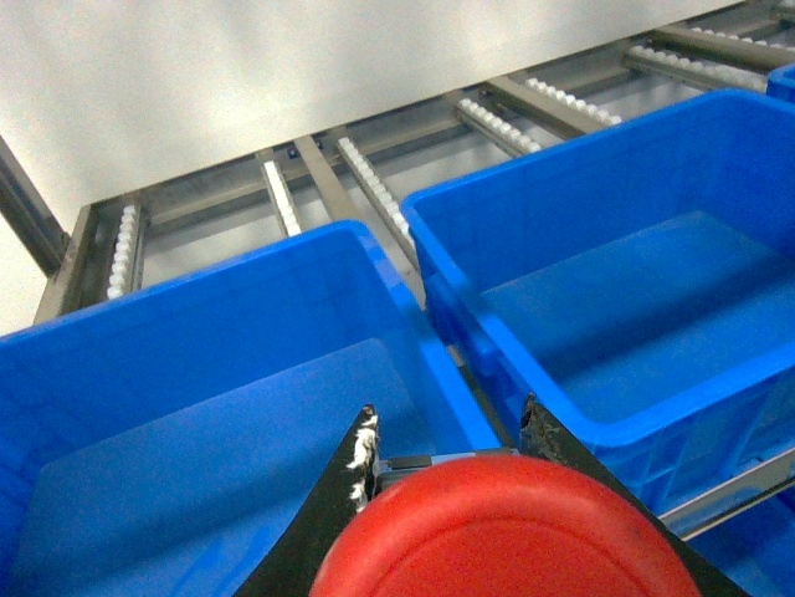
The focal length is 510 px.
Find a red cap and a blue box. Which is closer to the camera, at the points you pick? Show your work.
Red cap: pixel (481, 525), depth ≈ 6.6 cm
Blue box: pixel (609, 273), depth ≈ 60.5 cm
Depths: 6.6 < 60.5
Answer: red cap
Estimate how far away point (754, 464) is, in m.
0.404
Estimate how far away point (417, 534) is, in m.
0.065
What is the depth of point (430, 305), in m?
0.483
